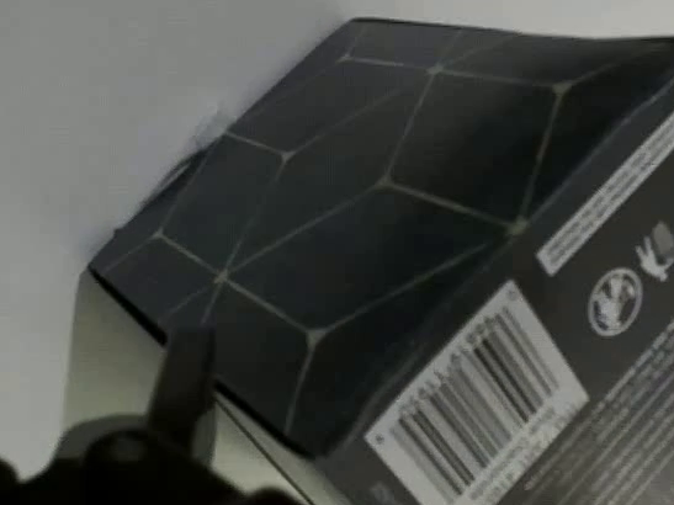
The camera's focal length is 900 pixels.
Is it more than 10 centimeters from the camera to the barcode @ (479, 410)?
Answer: yep
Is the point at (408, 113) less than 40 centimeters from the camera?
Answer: yep
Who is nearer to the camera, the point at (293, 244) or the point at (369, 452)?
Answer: the point at (369, 452)
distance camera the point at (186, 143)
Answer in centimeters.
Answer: approximately 26.5 centimeters
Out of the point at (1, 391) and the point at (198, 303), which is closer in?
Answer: the point at (198, 303)
